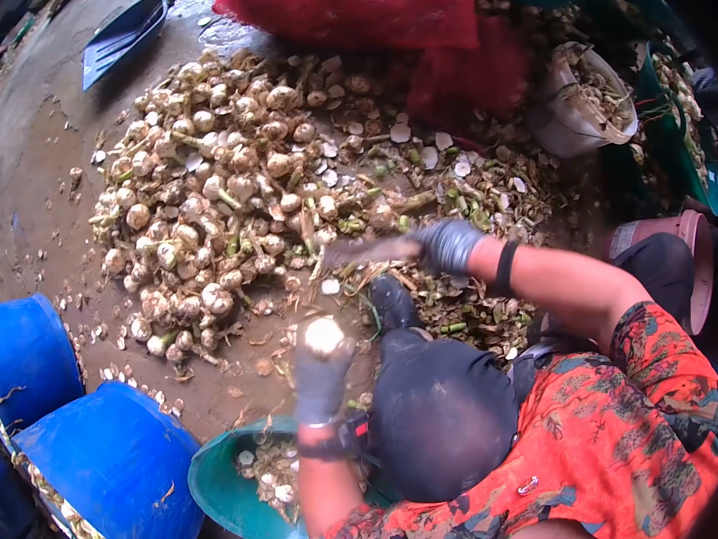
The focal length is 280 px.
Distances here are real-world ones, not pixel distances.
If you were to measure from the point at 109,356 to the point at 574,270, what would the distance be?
1.147 metres

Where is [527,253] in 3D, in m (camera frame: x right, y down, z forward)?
(0.223, -0.024, 0.326)

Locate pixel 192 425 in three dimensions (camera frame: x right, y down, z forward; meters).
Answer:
(-0.462, 0.439, 0.609)

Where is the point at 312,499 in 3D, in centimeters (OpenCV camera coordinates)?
(-5.6, 30.5, 28.1)

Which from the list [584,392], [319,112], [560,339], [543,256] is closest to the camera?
[584,392]

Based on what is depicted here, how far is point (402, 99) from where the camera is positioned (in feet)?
1.838

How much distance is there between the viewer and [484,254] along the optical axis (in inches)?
14.58

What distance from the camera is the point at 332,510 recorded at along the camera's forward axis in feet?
0.913

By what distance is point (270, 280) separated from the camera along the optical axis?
1.966 ft

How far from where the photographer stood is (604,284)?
0.239m

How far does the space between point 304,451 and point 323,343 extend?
149 millimetres

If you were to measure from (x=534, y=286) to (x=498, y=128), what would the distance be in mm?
495

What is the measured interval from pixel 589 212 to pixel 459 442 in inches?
31.86

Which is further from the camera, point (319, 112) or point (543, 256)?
point (319, 112)

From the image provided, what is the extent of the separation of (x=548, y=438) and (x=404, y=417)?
0.125 meters

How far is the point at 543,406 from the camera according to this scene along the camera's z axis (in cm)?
18.8

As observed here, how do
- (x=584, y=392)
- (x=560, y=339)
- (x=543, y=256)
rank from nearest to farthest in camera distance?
(x=584, y=392)
(x=543, y=256)
(x=560, y=339)

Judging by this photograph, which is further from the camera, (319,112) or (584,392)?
(319,112)

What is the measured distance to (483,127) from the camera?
22.98 inches

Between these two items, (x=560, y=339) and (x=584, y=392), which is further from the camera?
(x=560, y=339)

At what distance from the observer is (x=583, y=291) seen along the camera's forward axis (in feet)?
0.852

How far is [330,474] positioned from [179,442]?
0.546 metres

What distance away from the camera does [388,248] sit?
44.4 cm
